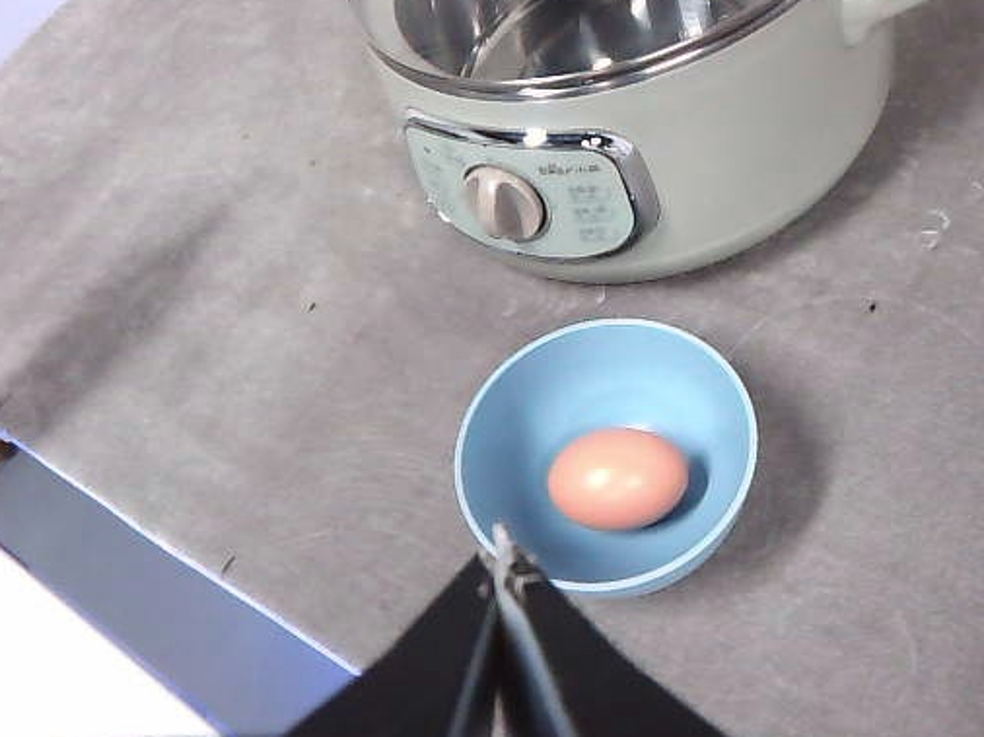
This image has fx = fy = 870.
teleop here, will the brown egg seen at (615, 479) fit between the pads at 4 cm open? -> No
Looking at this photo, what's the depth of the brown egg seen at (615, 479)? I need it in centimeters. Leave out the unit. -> 34.8
